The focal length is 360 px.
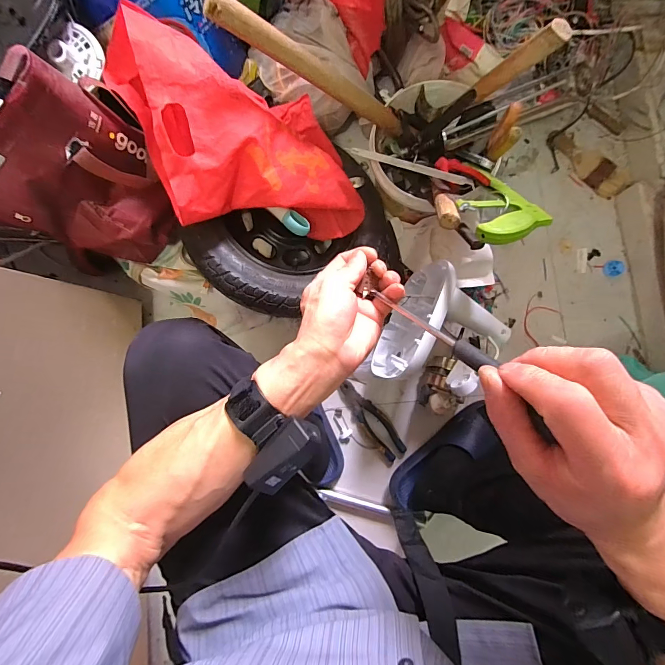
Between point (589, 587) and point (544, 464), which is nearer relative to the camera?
point (544, 464)

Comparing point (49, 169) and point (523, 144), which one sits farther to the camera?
point (523, 144)

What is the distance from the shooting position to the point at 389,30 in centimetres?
64.5

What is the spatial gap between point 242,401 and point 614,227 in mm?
838

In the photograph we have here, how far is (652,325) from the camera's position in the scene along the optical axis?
0.700m

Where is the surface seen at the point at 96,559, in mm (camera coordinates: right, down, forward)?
(-164, 157, 250)

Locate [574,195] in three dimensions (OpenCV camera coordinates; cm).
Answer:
(50.4, -28.5, 74.6)

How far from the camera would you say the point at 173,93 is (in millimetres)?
486

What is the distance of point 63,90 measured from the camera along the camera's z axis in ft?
1.409

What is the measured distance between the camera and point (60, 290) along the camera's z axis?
558mm

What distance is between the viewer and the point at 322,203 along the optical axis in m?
0.590

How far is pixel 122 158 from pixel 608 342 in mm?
944

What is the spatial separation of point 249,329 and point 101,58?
1.730ft

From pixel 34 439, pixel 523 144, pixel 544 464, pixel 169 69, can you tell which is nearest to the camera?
pixel 544 464

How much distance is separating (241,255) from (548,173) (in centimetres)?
66.6

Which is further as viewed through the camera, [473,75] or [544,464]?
[473,75]

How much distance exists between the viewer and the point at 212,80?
19.36 inches

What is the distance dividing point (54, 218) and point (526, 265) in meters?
0.869

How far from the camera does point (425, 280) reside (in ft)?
2.332

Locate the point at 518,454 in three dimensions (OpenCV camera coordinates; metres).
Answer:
(0.110, 0.072, 0.216)

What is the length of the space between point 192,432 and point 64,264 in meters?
0.761

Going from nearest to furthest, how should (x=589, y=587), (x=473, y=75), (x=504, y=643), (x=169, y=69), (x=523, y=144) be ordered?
(x=589, y=587)
(x=504, y=643)
(x=169, y=69)
(x=473, y=75)
(x=523, y=144)

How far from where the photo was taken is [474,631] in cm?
36.2
